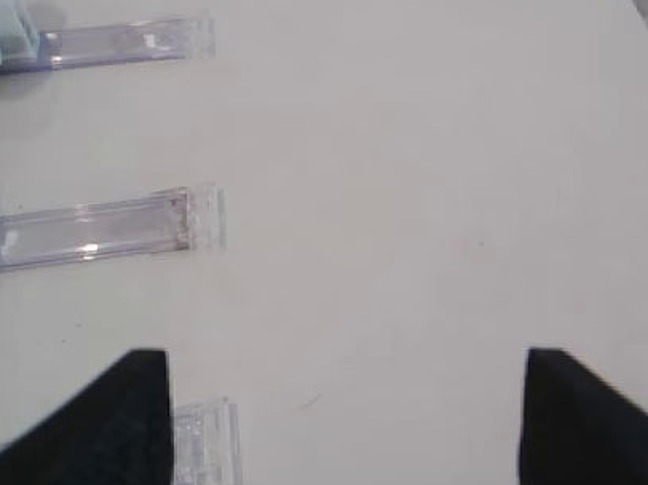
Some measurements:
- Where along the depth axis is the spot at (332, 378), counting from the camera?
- 32.7 cm
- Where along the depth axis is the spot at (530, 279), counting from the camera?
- 35.8 cm
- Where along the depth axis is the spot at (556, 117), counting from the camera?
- 42.4 cm
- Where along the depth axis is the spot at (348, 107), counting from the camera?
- 43.2 cm
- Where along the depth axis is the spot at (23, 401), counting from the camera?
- 32.2 cm
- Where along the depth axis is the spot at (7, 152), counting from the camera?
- 40.8 cm
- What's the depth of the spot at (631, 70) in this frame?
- 44.3 cm
